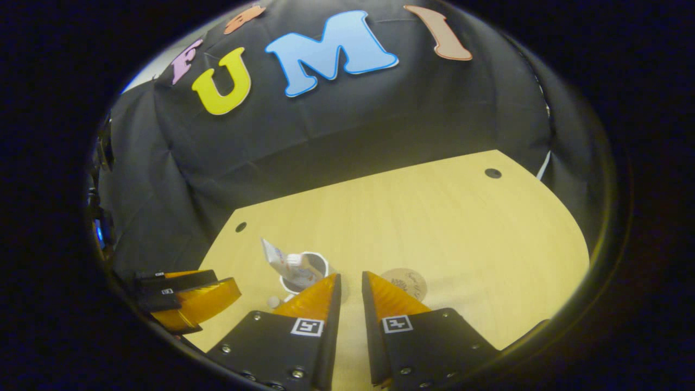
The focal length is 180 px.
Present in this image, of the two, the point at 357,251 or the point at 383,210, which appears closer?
the point at 357,251

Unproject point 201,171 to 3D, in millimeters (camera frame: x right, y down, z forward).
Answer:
(-702, -231, 660)

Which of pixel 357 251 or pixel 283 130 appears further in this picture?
pixel 283 130

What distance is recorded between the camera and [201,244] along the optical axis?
812 mm

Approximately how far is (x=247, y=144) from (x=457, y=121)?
0.724 metres

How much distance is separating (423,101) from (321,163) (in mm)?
400

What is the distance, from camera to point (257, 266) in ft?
1.305

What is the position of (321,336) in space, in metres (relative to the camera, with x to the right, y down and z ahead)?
(-0.009, 0.064, 0.062)

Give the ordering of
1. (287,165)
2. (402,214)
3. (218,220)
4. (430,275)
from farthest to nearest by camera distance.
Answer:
1. (218,220)
2. (287,165)
3. (402,214)
4. (430,275)

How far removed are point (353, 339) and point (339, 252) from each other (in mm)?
199

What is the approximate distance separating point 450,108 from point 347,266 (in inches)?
22.20

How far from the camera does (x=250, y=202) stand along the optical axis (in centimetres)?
77.7

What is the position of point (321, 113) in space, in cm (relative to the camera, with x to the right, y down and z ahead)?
(-6.1, -33.1, 45.2)

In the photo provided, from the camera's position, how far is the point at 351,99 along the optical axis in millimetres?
409

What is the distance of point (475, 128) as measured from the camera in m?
0.404

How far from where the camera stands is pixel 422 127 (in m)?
0.443

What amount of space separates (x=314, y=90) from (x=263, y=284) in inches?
23.14

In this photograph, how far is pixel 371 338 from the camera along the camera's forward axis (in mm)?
70

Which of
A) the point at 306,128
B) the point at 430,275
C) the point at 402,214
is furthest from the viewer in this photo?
the point at 306,128

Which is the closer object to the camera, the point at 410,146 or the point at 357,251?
the point at 357,251

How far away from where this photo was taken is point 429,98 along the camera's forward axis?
367 millimetres

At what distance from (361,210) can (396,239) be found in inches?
5.55

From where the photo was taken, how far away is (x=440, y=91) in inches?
13.50
